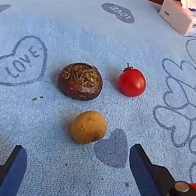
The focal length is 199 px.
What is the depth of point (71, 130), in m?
0.15
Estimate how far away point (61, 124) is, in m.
0.16
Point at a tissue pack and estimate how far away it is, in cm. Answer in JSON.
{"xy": [189, 19], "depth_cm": 33.4}
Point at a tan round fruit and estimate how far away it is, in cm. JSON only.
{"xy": [88, 127], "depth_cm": 14.4}
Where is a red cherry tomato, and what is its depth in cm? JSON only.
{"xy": [131, 82], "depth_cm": 19.3}
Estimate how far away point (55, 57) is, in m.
0.21
